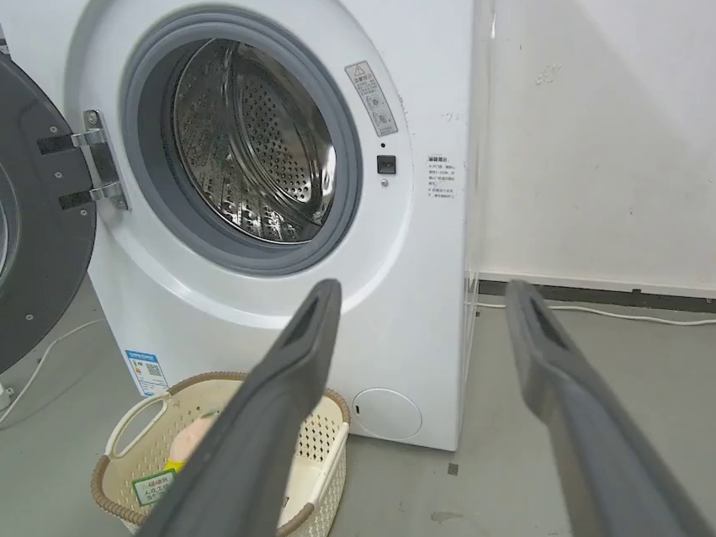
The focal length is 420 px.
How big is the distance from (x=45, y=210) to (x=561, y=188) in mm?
926

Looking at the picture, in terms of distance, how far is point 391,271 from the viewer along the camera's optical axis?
20.46 inches

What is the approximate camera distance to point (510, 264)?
1016mm

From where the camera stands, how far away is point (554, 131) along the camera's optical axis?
848 mm

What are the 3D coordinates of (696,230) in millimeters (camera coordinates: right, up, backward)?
(761, 87, -832)

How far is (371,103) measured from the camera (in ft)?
1.488

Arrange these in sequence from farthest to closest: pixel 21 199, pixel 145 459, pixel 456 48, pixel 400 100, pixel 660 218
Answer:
pixel 660 218, pixel 145 459, pixel 21 199, pixel 400 100, pixel 456 48

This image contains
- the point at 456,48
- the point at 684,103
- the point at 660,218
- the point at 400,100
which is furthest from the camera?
the point at 660,218

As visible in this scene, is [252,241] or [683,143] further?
[683,143]

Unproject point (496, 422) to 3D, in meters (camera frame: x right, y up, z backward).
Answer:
(0.248, -0.278, -0.715)

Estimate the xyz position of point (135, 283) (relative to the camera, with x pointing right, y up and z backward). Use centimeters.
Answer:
(-34.6, -2.3, -68.7)

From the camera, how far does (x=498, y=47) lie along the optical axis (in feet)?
2.674

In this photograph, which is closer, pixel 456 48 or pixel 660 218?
pixel 456 48

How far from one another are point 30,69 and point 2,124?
0.375ft

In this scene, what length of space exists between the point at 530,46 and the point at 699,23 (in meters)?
0.313

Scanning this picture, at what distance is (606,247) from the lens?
3.012 feet

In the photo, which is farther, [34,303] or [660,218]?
[660,218]

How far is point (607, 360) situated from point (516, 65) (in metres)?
0.653

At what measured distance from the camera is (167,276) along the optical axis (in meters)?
0.674

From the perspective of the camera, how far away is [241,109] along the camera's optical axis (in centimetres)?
78.4

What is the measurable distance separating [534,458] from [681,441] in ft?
0.845

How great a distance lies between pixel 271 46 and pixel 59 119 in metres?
0.299

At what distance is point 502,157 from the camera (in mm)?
910
